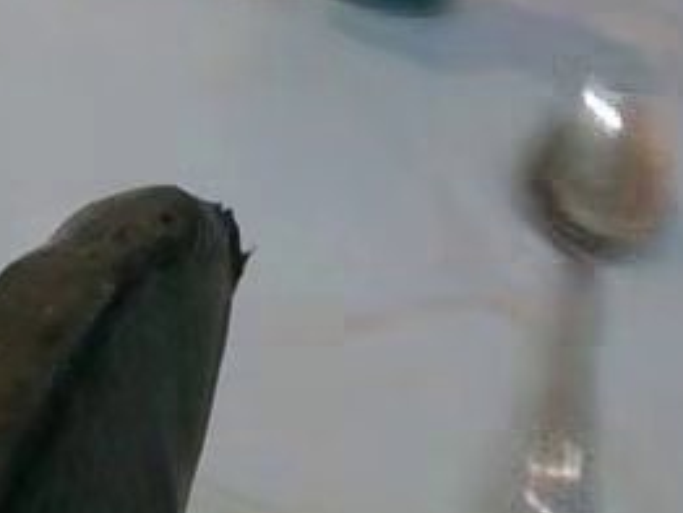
deeper object, the surface at 423,425 vs the surface at 342,14	The surface at 342,14
the surface at 361,61 depth value	36.4 centimeters
the surface at 530,295 z distance from camera	25.9 centimeters
